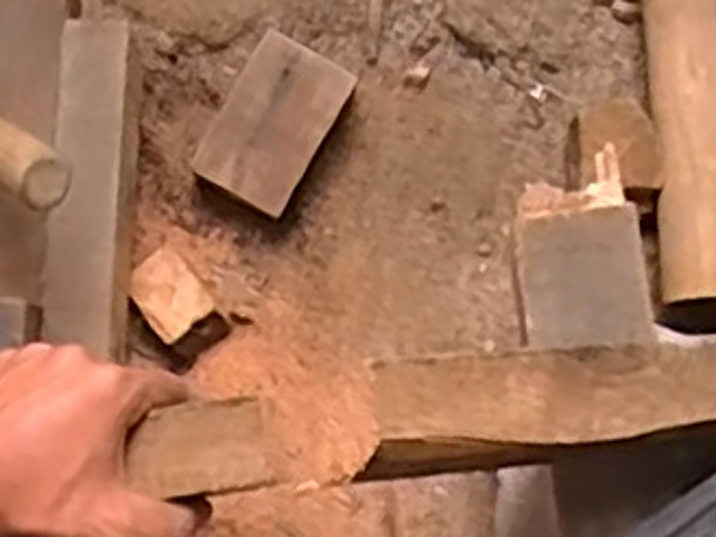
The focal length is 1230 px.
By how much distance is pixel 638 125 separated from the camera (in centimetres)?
69.2

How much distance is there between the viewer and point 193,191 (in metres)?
0.743

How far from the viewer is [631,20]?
743 mm

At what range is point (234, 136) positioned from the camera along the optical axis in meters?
0.710

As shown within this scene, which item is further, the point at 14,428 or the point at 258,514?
the point at 258,514

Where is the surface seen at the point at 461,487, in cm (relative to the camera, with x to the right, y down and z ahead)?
(5.8, 12.3, 69.6)

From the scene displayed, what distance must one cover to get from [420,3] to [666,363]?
31.4 cm

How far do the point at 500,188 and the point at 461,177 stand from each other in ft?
0.080

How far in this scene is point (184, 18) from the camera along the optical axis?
29.14 inches

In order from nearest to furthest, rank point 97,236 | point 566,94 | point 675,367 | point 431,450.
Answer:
point 431,450 → point 675,367 → point 97,236 → point 566,94

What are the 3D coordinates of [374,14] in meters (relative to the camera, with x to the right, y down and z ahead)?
(0.010, -0.156, 0.752)

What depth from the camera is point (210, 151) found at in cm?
71.0

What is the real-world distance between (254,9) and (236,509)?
29.9 cm

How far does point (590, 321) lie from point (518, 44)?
0.211 meters

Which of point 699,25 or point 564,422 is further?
point 699,25

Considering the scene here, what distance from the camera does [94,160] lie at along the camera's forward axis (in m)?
0.660

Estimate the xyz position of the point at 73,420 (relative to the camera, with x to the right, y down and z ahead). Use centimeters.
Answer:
(-12.1, 6.5, 51.9)

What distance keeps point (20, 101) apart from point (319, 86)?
0.173 m

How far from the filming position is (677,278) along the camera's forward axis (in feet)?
2.225

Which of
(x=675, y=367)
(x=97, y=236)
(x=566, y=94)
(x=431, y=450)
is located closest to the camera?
(x=431, y=450)

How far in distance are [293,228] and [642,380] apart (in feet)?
0.917

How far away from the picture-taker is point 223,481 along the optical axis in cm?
53.6

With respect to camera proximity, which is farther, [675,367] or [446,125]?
[446,125]
